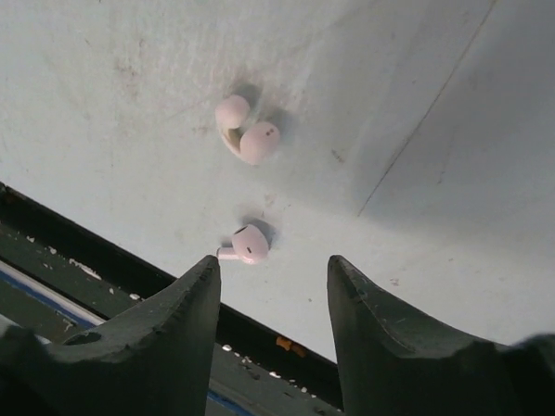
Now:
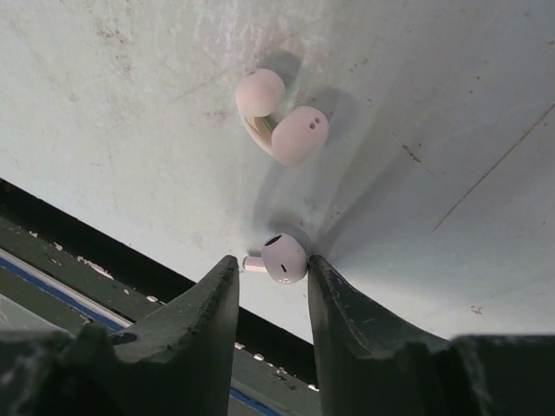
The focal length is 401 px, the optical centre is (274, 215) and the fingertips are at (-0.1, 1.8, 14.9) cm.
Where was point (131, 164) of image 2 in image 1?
[129, 170]
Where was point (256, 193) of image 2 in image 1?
[228, 191]
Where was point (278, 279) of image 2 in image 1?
[245, 260]
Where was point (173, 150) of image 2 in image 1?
[164, 158]
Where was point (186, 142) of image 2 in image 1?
[175, 151]
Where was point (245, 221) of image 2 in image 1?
[219, 216]
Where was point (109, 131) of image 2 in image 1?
[114, 143]
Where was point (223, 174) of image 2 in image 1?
[203, 176]
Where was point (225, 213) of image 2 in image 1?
[203, 210]
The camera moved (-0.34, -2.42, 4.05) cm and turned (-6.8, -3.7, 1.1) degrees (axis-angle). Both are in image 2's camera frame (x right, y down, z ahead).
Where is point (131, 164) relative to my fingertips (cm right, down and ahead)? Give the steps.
In image 1: (129, 170)
Lens distortion: small
Without the rotation = (129, 170) rotated by (6.8, 3.7, -1.1) degrees = (154, 125)
Shift in y = 125 − 164 = -39 px
Pixels from centre = 125 − 215 = -90 px
Depth = (focal length × move down − pixels from centre × move ahead) ÷ shift = (401 × (-2.42) − (-90) × 4.05) ÷ (-39) = (-970.42 − (-364.5)) ÷ (-39) = -605.92 ÷ (-39) = 15.5 cm
Right of the camera = (x − centre x) × depth ÷ focal length = (131 − 274) × 15.5 ÷ 401 = -5.5 cm
Down from the camera = (y − centre y) × depth ÷ focal length = (164 − 215) × 15.5 ÷ 401 = -2.0 cm
Offset = (right, down, depth) − fingertips = (-5.5, -2.0, 15.5) − (-0.1, 1.8, 14.9) = (-5.4, -3.8, 0.6) cm
Between the fingers? no
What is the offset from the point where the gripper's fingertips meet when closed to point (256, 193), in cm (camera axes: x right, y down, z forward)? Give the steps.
In image 1: (228, 191)
Lens distortion: small
Without the rotation = (228, 191) rotated by (6.8, 3.7, -1.1) degrees = (253, 144)
Shift in y = 144 − 193 = -49 px
Pixels from centre = 144 − 215 = -71 px
Depth = (focal length × move down − pixels from centre × move ahead) ÷ shift = (401 × (-2.42) − (-71) × 4.05) ÷ (-49) = (-970.42 − (-287.55)) ÷ (-49) = -682.87 ÷ (-49) = 13.9 cm
Right of the camera = (x − centre x) × depth ÷ focal length = (256 − 274) × 13.9 ÷ 401 = -0.6 cm
Down from the camera = (y − centre y) × depth ÷ focal length = (193 − 215) × 13.9 ÷ 401 = -0.8 cm
Offset = (right, down, depth) − fingertips = (-0.6, -0.8, 13.9) − (-0.1, 1.8, 14.9) = (-0.5, -2.6, -1.0) cm
Between the fingers? no
